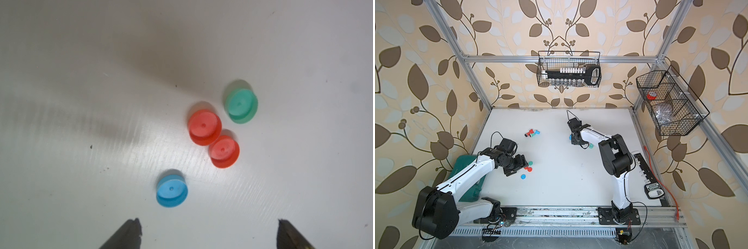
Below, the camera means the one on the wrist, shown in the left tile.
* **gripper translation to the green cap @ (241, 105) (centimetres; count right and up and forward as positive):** (+2.7, +3.6, +7.7)
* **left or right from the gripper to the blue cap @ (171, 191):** left
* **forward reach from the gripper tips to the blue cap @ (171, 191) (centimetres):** 5.3
